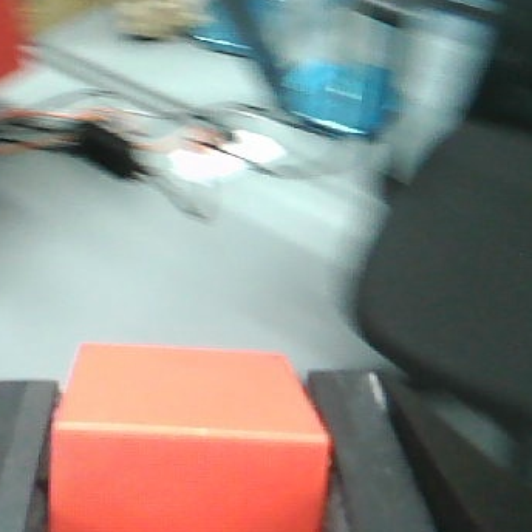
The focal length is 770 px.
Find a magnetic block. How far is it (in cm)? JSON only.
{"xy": [189, 456], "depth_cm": 9.0}
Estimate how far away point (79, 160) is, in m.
1.874
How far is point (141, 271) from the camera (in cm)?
156.0
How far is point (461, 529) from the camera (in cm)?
7.6
